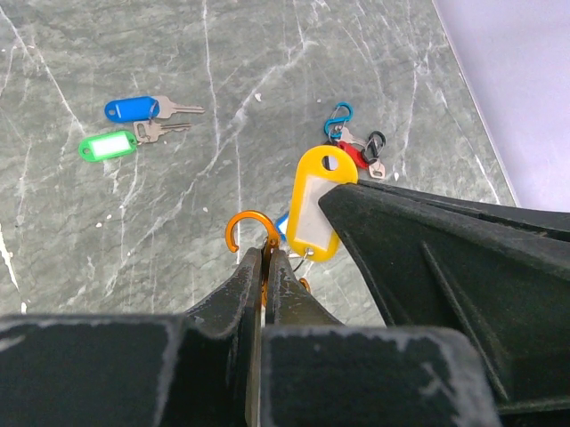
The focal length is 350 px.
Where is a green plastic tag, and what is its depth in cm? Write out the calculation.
Pixel: (108, 147)
Edges: (105, 133), (110, 158)
Apparent size = √((110 - 105)² + (158 - 133)²) = 25 px
True size ≈ 2.4 cm
Distance = focal length × true size / apparent size = 350 × 2.4 / 25 = 33.6 cm
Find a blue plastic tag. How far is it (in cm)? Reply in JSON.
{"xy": [134, 108], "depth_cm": 32.5}
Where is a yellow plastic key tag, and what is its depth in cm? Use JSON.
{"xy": [312, 209], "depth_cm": 13.3}
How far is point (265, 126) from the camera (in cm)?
38.1
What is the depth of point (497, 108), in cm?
55.1
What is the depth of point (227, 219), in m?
0.34
